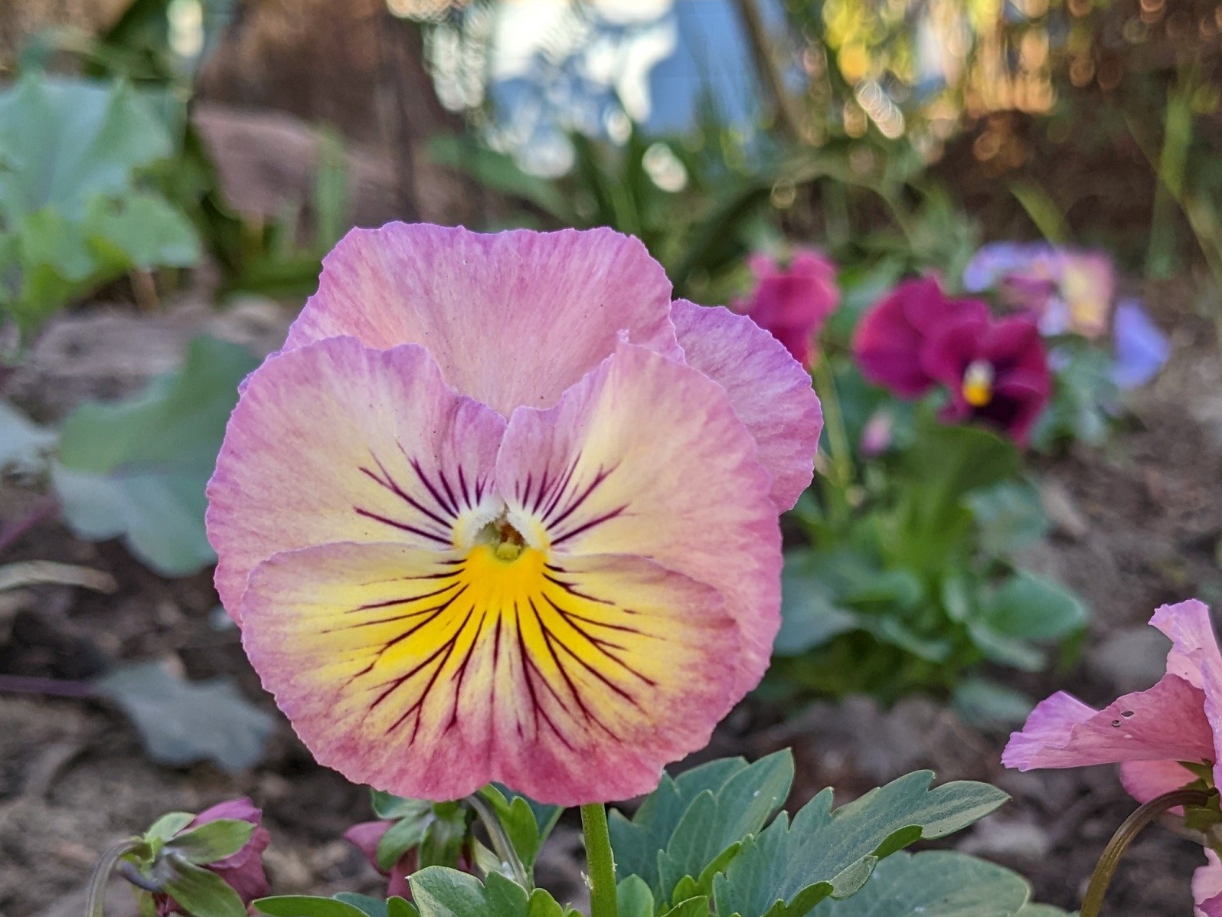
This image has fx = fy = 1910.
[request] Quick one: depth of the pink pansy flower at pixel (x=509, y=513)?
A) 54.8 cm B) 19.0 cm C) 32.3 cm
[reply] B
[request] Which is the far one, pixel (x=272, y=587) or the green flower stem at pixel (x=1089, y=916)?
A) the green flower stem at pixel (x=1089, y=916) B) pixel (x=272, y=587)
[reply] A
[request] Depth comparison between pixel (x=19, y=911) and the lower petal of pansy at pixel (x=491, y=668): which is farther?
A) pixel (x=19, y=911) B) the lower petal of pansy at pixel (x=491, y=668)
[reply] A
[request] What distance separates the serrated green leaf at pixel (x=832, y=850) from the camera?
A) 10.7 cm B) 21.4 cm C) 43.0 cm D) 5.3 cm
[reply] B
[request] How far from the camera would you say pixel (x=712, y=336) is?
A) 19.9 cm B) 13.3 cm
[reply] A
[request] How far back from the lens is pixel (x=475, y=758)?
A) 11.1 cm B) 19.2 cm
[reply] B
